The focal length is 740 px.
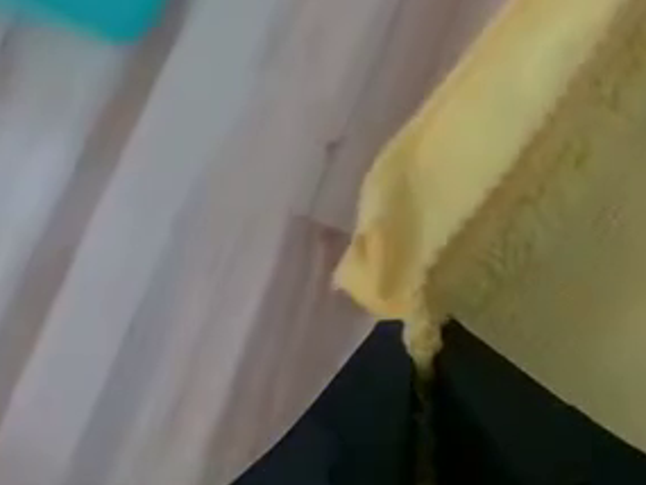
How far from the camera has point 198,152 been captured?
26.2cm

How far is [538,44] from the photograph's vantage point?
15.2 centimetres

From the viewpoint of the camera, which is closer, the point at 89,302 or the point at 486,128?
the point at 486,128

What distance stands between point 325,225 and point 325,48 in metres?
0.063

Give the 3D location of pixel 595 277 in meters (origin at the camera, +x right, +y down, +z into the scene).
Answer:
(0.055, 0.007, 0.146)

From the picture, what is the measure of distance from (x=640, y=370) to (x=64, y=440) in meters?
0.195

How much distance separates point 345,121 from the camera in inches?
9.02

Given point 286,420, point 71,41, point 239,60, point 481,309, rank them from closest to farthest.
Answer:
point 481,309 < point 286,420 < point 239,60 < point 71,41

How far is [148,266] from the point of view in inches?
10.21

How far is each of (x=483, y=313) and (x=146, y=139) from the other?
0.178 metres

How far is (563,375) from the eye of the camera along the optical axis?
0.142 meters

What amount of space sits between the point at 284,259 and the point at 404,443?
0.159 metres

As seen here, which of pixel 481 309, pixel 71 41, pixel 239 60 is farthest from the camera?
pixel 71 41

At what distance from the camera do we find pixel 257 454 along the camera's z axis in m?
0.212

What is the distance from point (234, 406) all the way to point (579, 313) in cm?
11.4

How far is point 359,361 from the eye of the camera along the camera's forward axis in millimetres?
90

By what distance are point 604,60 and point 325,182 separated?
9.9 centimetres

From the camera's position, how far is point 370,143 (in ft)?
0.727

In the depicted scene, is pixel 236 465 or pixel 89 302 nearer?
pixel 236 465

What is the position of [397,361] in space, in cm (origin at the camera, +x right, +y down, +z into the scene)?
(0.9, 1.4, 8.8)

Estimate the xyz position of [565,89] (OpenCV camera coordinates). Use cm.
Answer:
(4.9, -3.1, 14.5)

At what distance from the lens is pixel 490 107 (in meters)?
0.148

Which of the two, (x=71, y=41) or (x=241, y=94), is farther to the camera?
(x=71, y=41)
